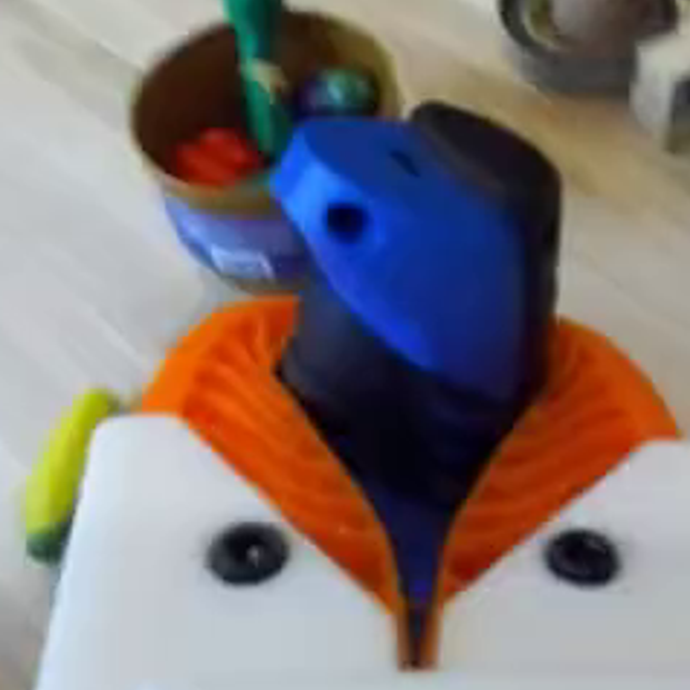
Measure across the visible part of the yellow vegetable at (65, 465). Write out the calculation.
Physical size ≈ 8.5 cm
Edges: (29, 552), (97, 389)
Size in pixels = √((97 − 29)² + (552 − 389)²) = 177 px
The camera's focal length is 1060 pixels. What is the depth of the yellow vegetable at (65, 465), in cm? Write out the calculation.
Depth = focal length × physical size / size in pixels = 1060 × 8.5 / 177 = 50.9 cm
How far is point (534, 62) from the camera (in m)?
0.659
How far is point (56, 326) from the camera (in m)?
0.592
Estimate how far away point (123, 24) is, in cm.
76.0
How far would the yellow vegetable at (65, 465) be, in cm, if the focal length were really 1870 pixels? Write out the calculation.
Depth = focal length × physical size / size in pixels = 1870 × 8.5 / 177 = 89.8 cm
